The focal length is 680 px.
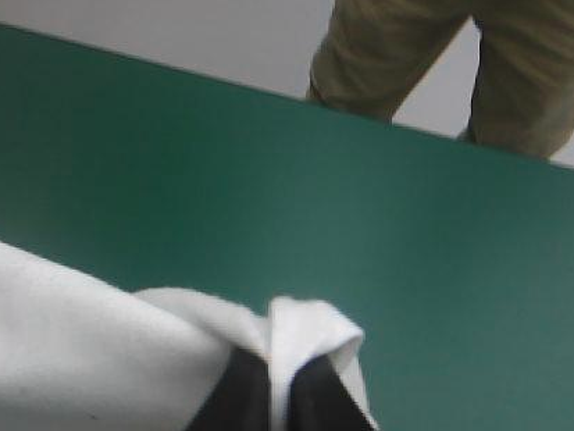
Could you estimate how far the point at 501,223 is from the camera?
60.9 cm

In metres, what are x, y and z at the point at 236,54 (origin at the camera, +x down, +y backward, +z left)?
(-0.389, -1.658, 0.121)

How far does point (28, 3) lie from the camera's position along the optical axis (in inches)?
68.05

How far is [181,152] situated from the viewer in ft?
2.099

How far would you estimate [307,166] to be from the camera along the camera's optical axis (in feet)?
2.090

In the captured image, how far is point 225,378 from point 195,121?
0.579m

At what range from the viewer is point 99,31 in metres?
1.679

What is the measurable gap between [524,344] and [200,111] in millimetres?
361

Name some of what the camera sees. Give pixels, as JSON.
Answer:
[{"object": "T-shirt", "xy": [307, 324]}]

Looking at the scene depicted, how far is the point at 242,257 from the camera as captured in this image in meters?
0.572

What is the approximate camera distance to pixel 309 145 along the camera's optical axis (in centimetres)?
65.3

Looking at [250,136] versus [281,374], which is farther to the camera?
[250,136]

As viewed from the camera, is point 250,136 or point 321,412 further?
point 250,136

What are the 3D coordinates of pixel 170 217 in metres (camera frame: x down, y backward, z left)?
(0.002, -0.593, 0.101)

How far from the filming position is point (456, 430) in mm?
495

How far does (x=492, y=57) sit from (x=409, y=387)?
506mm

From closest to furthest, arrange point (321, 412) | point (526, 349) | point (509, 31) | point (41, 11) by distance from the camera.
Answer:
point (321, 412) < point (526, 349) < point (509, 31) < point (41, 11)

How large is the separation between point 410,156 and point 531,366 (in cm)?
22.0
